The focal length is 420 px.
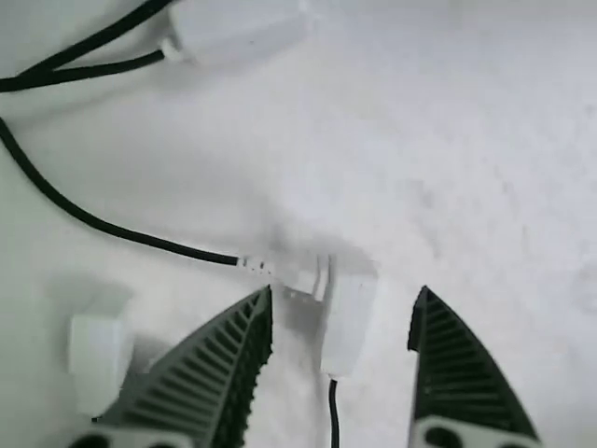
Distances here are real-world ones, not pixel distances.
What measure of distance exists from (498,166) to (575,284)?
2.69 inches

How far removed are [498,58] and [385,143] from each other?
59mm

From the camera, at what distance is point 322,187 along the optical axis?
0.192m

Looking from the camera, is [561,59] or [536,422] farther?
[536,422]

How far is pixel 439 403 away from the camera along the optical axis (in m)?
0.083

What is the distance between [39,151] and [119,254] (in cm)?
5.8

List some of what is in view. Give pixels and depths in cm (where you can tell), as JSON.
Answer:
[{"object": "white plug", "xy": [347, 321]}, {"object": "table", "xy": [484, 140], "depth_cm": 18.8}]

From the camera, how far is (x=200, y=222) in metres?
0.196

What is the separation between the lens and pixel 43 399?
214 millimetres

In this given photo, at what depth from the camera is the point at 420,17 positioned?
0.588ft

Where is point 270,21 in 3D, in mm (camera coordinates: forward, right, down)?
(151, -10, -73)

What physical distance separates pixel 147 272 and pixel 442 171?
0.145 meters

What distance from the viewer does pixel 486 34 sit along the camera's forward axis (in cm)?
18.0

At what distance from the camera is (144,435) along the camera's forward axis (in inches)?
2.97

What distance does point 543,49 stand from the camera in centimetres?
18.1

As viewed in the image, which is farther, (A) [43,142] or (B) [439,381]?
(A) [43,142]

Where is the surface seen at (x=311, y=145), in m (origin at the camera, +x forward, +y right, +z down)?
(0.189, 0.005, -0.036)

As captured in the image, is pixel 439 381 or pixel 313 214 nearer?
pixel 439 381
